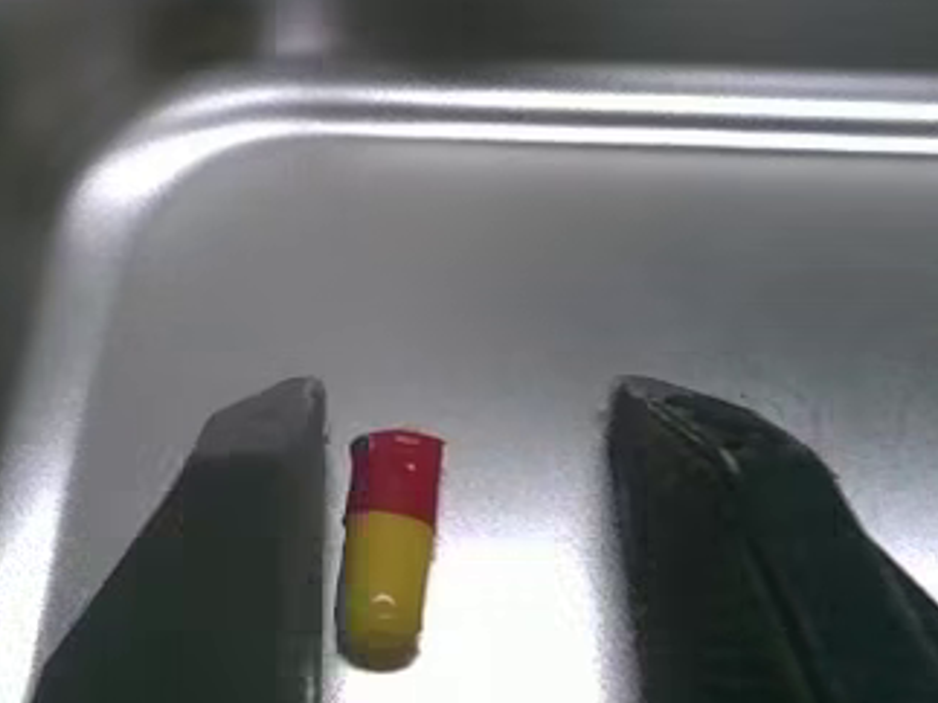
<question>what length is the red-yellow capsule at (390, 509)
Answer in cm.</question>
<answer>1.9 centimetres</answer>
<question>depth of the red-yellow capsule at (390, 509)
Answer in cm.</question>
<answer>9.4 centimetres</answer>
